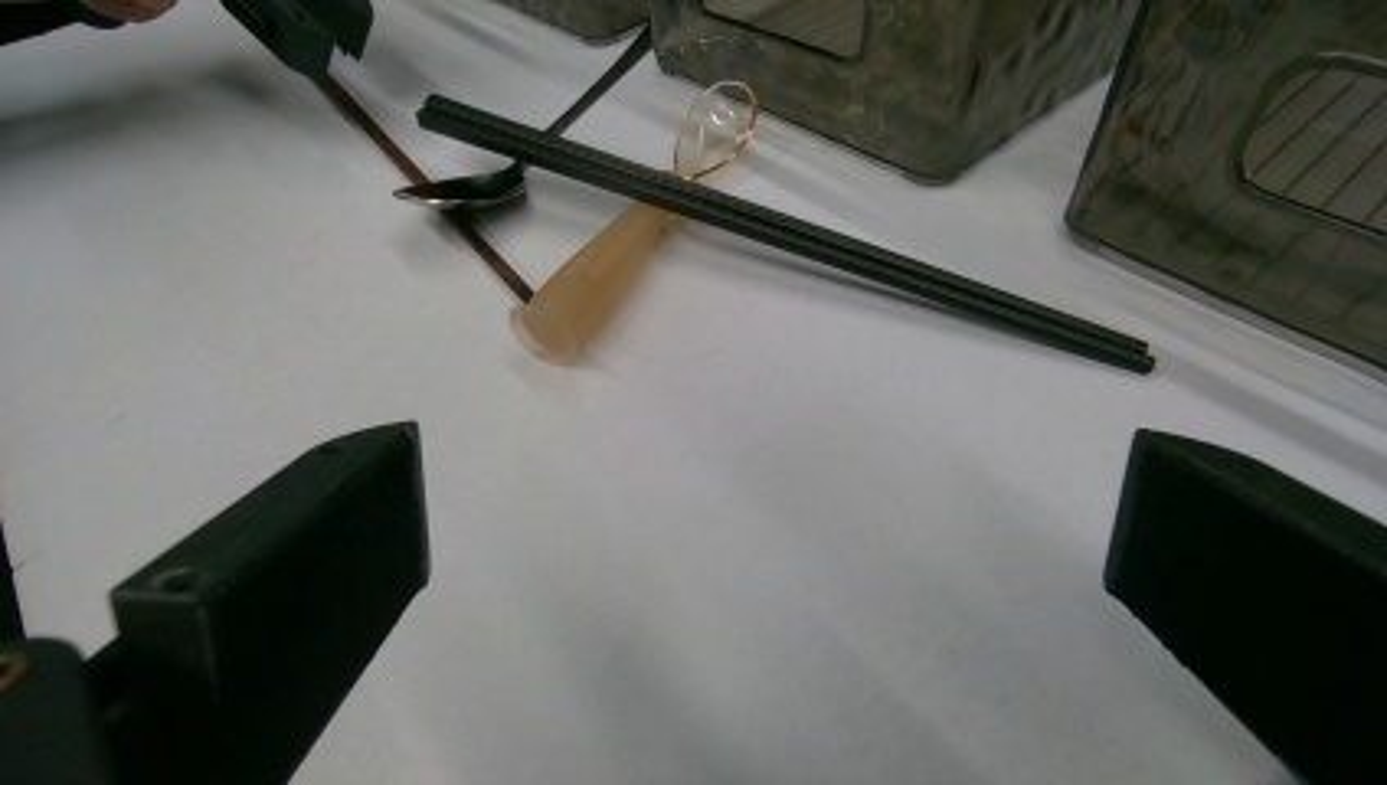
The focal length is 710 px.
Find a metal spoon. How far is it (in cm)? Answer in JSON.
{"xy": [475, 191], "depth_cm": 24.0}
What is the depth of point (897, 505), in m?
0.16
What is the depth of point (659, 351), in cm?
19.5
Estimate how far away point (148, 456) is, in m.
0.19
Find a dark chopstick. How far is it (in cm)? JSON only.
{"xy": [449, 119], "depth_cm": 23.8}
